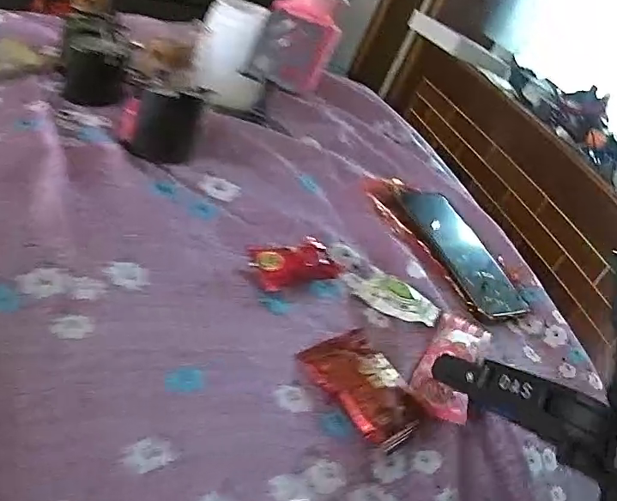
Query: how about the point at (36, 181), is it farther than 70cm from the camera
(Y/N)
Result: N
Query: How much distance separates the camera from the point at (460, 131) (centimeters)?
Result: Estimated at 134.2cm.
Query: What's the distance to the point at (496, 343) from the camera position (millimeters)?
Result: Close to 427mm.
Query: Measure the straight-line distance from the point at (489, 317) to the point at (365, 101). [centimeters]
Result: It's about 40.7cm.
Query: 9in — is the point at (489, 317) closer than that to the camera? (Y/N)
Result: N
